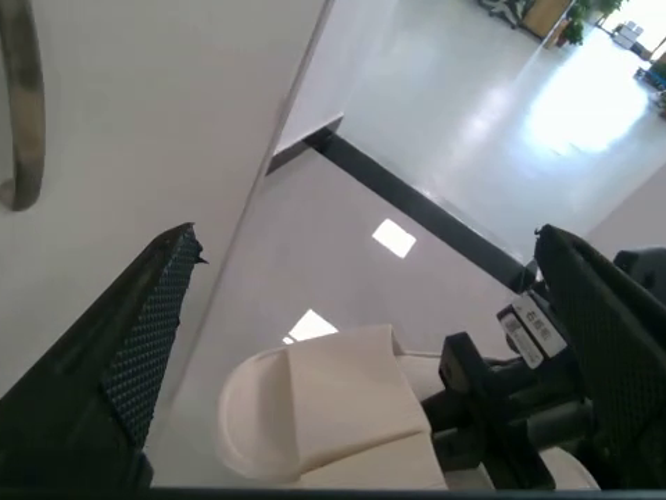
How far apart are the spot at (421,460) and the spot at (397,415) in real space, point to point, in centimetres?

~3 cm

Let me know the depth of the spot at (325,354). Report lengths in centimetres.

~30 cm

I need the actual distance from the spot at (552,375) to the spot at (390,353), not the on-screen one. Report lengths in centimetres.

~11 cm

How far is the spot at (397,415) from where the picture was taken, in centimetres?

~27 cm

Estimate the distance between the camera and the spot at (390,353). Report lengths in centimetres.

~30 cm

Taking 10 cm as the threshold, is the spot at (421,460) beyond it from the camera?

yes

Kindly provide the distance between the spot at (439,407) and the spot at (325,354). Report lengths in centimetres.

~8 cm

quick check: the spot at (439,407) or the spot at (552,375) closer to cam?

the spot at (552,375)

